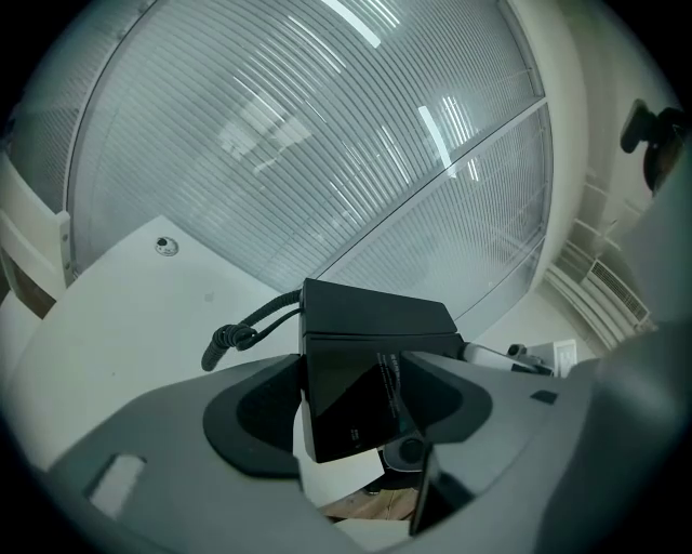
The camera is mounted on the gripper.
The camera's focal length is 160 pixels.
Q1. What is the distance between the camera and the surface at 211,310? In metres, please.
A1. About 0.305 m from the camera.

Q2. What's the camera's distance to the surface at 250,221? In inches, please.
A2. Around 16.7 in.

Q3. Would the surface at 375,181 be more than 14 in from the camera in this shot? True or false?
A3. true

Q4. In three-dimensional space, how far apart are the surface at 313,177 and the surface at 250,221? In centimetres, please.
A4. About 21.9 cm, straight-line.

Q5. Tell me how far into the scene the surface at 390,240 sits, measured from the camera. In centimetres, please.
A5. Estimated at 57.7 cm.

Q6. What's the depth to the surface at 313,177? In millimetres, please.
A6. The camera is 399 mm from the surface at 313,177.

